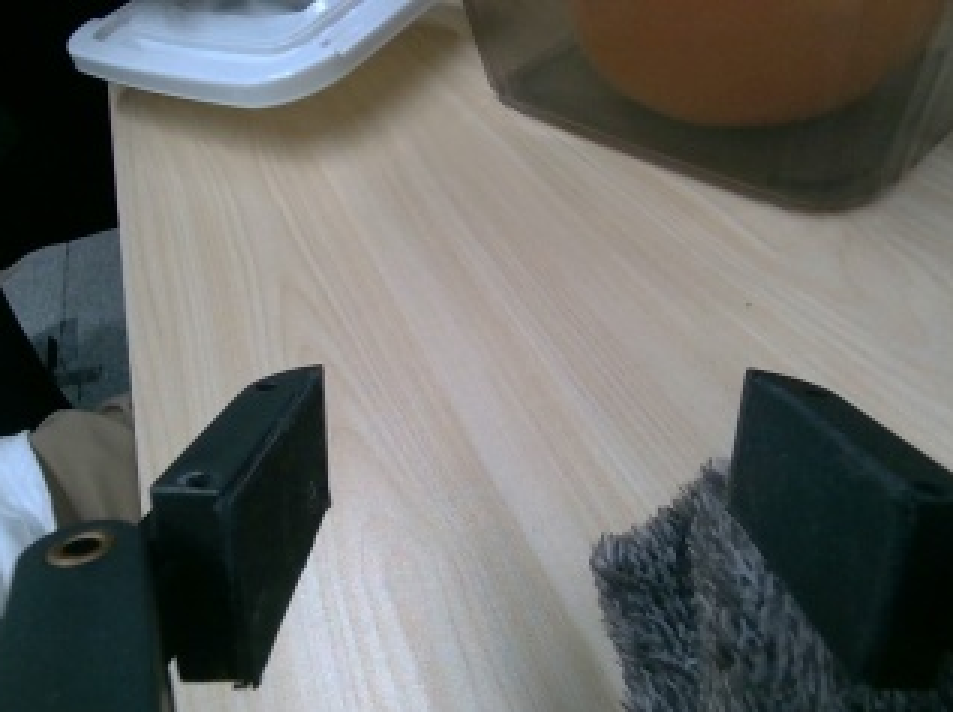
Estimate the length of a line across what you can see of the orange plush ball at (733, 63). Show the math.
True size ≈ 10.8 cm
Edges: (593, 63), (906, 63)
Size in pixels = 906 − 593 = 313 px
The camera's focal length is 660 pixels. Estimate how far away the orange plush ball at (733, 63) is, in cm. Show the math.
Depth = focal length × true size ÷ size in pixels = 660 × 10.8 ÷ 313 = 22.8 cm
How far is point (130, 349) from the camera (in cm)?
26.7
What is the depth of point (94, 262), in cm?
163.3
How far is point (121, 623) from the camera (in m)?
0.054
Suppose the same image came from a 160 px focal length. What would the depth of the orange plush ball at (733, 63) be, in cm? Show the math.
Depth = focal length × true size ÷ size in pixels = 160 × 10.8 ÷ 313 = 5.5 cm
